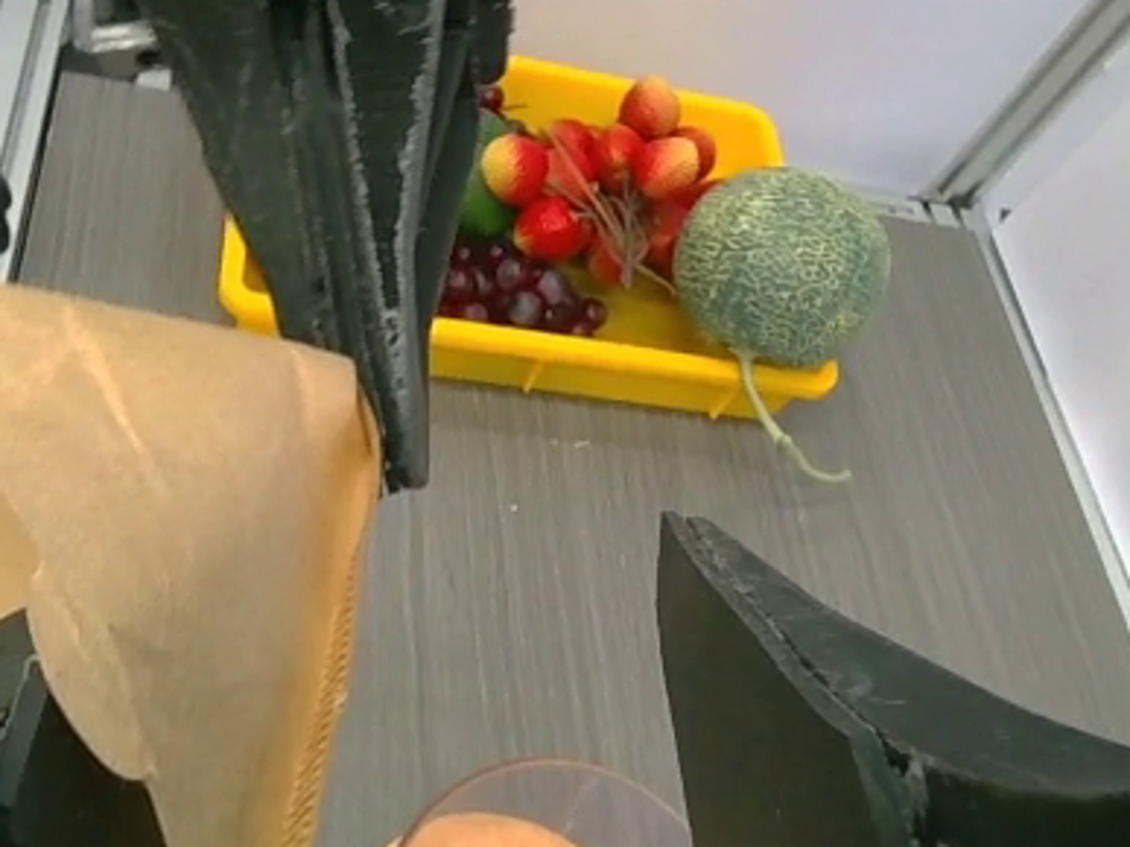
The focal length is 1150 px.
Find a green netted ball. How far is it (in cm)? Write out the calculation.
Pixel: (783, 255)
Edge pixels: (685, 232), (879, 296)
Size in pixels = √((879 - 685)² + (296 - 232)²) = 204 px
Real size ≈ 11.2 cm
Distance from the camera = focal length × real size / size in pixels = 1150 × 11.2 / 204 = 63.1 cm
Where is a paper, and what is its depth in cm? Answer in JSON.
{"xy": [132, 530], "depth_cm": 9.8}
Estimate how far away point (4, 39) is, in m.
0.739
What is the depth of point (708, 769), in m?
0.122
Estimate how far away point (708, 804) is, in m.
0.122
